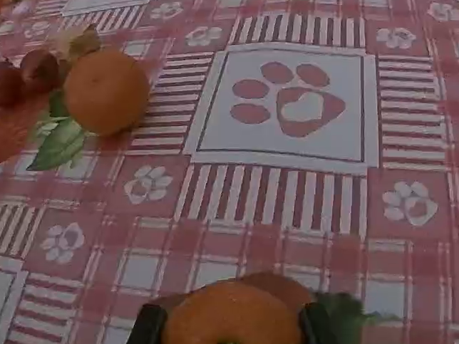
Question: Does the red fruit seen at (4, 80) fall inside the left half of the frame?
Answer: yes

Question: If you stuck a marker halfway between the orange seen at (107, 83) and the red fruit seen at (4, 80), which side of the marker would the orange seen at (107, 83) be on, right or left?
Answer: right

